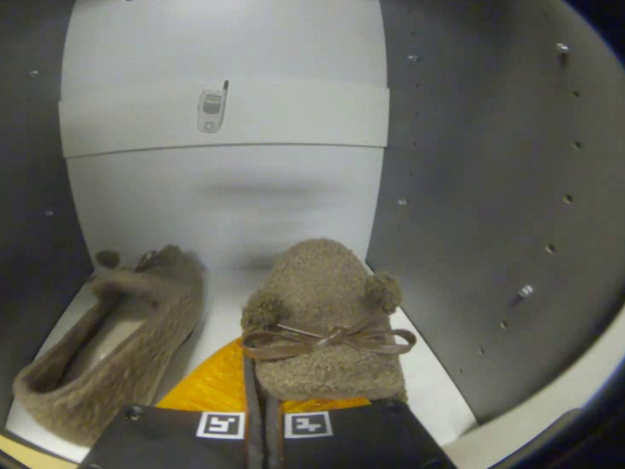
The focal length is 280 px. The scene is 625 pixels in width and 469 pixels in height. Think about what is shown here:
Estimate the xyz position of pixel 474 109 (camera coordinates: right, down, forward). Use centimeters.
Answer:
(11.7, -9.5, 15.2)

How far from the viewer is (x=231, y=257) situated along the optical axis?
309 mm

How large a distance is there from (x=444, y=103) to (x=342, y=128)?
11.3 cm

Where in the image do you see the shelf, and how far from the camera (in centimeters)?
[225,120], 23.6 centimeters

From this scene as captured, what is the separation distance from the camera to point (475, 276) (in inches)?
6.61

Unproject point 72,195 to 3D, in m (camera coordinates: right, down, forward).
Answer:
(-0.260, -0.049, 0.222)

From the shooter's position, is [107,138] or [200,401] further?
[107,138]

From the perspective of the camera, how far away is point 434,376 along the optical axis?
0.17m

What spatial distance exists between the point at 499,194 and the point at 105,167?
34.0cm

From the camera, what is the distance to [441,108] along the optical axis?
18.9 centimetres

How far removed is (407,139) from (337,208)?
0.378ft

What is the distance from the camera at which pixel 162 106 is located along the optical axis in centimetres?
21.2

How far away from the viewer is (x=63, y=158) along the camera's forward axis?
0.645 feet

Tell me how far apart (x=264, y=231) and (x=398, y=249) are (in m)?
0.14

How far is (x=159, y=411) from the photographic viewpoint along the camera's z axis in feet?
0.20

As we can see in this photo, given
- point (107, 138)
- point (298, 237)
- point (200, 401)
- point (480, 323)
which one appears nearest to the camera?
point (200, 401)

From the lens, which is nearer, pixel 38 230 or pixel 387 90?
pixel 38 230

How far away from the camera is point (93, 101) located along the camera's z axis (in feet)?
0.60
